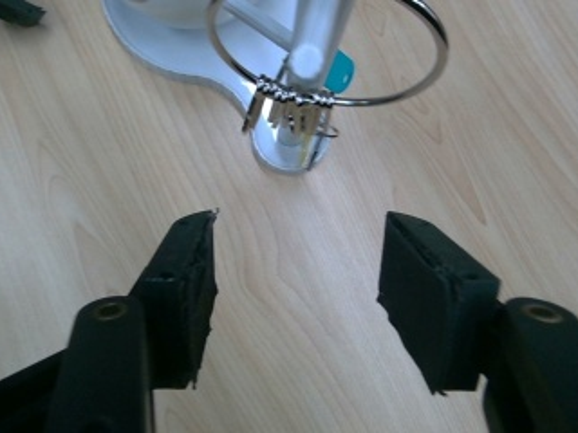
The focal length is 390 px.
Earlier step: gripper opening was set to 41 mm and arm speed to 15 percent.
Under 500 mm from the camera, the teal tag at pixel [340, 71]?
yes
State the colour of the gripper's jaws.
The gripper's jaws are black.
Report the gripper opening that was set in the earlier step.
41 mm
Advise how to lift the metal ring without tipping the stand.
grip the ring's rim and lift slowly
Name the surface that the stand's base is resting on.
a light wood-grain surface
